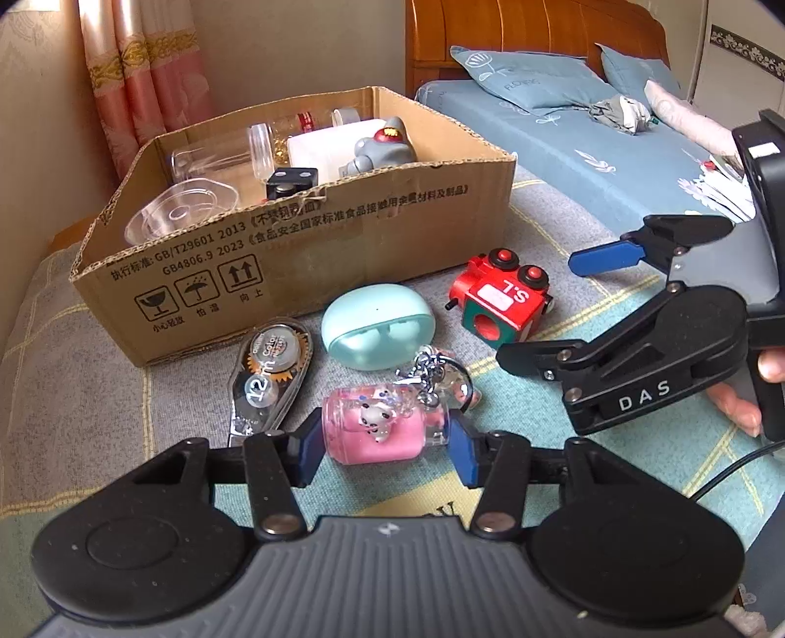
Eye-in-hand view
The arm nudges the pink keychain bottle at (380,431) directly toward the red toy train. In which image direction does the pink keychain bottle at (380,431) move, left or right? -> right
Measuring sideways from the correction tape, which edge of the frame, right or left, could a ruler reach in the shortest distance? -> left
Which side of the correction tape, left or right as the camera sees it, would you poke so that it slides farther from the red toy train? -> right
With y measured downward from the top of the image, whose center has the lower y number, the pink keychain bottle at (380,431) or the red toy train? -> the red toy train
